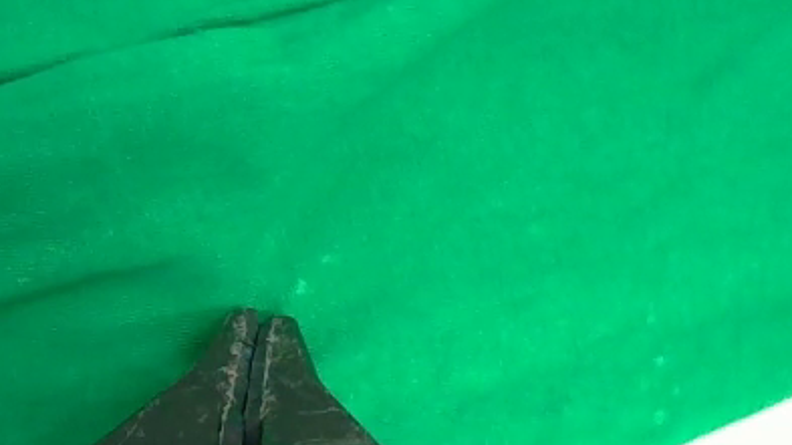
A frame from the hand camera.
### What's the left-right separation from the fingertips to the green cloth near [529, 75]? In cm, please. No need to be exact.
Right by 5 centimetres.

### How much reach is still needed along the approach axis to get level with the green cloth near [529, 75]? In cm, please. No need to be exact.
Approx. 4 centimetres.

